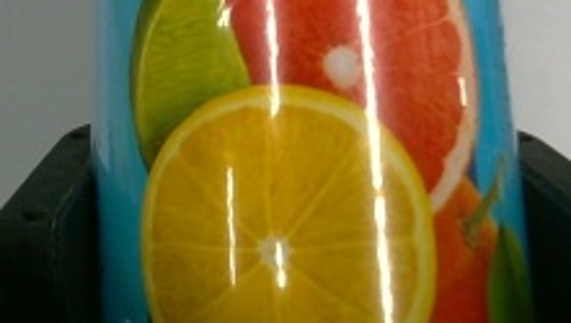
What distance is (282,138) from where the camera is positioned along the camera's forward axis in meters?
0.07

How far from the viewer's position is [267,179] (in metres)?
0.07

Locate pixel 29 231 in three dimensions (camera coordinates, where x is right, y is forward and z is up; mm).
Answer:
(-31, 66, -8)

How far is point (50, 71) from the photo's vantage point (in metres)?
0.21

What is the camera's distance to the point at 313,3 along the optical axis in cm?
6.7

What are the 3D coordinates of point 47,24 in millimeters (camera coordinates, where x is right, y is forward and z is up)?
(-92, 208, 53)

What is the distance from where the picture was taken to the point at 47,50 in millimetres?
208

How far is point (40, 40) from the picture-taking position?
0.678 ft

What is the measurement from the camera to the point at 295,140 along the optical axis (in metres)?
0.07

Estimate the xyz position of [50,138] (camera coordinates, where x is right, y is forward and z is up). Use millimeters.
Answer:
(-90, 209, 9)

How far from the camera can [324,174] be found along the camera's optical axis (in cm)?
6.6

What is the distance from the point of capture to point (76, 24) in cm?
21.2
